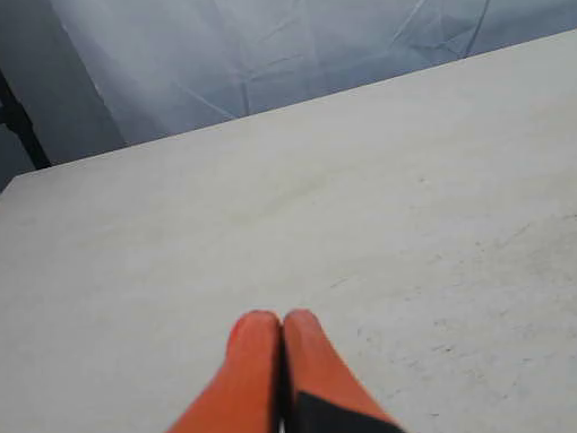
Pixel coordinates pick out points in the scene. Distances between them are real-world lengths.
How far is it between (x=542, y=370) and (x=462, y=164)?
21.9cm

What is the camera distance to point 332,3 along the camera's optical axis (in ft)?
2.237

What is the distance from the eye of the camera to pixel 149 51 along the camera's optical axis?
0.716 metres

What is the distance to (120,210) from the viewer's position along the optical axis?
577 millimetres

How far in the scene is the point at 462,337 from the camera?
13.17 inches

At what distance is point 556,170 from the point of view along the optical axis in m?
0.443

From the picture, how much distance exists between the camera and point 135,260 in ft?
1.616

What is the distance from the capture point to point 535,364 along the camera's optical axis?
12.13 inches

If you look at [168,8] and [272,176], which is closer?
[272,176]

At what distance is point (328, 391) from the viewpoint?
84mm

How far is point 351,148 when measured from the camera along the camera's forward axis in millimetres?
558

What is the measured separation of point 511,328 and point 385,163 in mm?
221

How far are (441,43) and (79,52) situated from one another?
0.467 metres

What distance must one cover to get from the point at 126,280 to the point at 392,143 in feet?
0.917

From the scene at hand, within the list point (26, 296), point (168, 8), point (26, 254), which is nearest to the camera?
point (26, 296)

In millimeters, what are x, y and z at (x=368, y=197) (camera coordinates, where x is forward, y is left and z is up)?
(479, -68, 17)

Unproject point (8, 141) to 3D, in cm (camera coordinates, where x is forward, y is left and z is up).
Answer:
(82.4, 41.7, 11.1)

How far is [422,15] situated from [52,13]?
460 millimetres

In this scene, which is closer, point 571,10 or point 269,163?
point 269,163

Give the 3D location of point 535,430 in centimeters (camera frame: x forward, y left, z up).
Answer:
(27.9, -12.0, -10.4)

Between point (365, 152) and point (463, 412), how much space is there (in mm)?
297

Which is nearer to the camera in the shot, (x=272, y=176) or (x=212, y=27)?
(x=272, y=176)

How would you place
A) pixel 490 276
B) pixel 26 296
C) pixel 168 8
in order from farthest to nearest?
pixel 168 8 > pixel 26 296 > pixel 490 276
